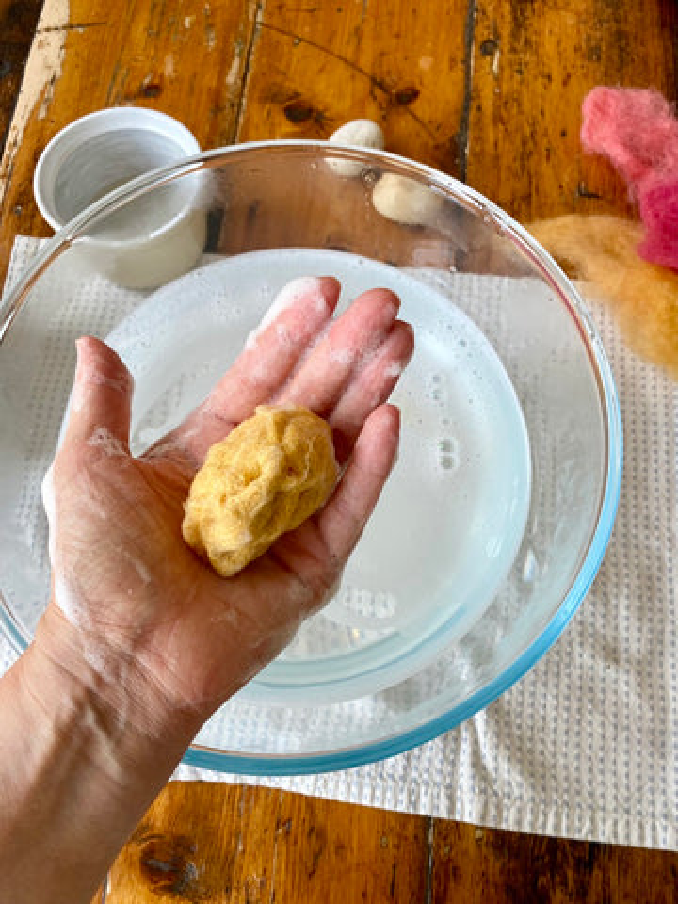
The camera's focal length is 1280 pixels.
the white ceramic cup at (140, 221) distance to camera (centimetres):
56
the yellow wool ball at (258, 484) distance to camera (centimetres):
46
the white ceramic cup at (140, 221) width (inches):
3
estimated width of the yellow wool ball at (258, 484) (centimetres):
4
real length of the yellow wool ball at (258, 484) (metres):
0.07
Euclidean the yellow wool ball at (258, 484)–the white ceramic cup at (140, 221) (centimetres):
16
